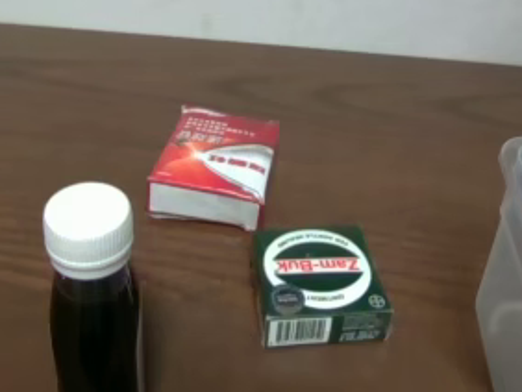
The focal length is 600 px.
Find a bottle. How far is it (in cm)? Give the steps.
Location: (95, 311)
Edge pixels: (51, 320), (140, 314)
Size in pixels = √((140 − 51)² + (320 − 314)²) = 89 px
True size ≈ 3.1 cm
Distance = focal length × true size ÷ size in pixels = 600 × 3.1 ÷ 89 = 20.9 cm
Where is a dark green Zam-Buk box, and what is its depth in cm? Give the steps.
Location: (321, 294)
Edge pixels: (259, 289), (379, 281)
Size in pixels = √((379 − 259)² + (289 − 281)²) = 120 px
True size ≈ 6.1 cm
Distance = focal length × true size ÷ size in pixels = 600 × 6.1 ÷ 120 = 30.5 cm
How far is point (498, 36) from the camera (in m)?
0.60
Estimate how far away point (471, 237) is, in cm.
38.0
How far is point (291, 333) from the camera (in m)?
0.29
